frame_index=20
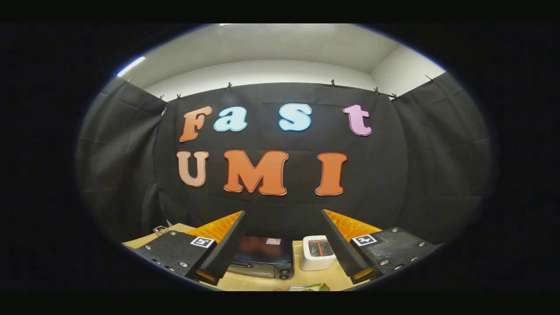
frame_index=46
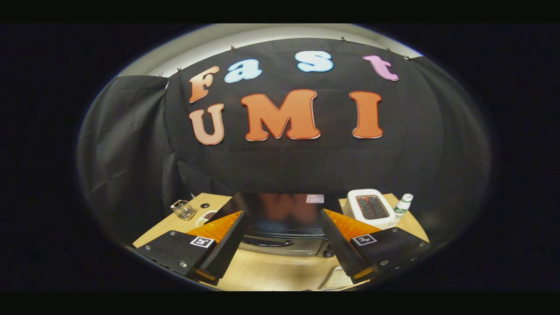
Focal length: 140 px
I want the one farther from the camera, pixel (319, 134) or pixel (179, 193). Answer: Pixel (179, 193)
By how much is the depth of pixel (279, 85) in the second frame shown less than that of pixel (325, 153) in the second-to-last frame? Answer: 17.5 centimeters
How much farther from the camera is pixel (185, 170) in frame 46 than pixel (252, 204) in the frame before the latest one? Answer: 18.5 centimeters
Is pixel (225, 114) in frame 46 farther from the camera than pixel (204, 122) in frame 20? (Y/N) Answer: N
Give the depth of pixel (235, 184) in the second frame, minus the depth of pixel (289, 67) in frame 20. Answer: -53.4 centimeters
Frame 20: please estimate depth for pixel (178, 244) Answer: About 6.1 centimeters
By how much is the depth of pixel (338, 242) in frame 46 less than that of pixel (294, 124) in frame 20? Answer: 73.9 centimeters
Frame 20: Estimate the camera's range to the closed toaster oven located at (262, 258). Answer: About 42.0 centimeters
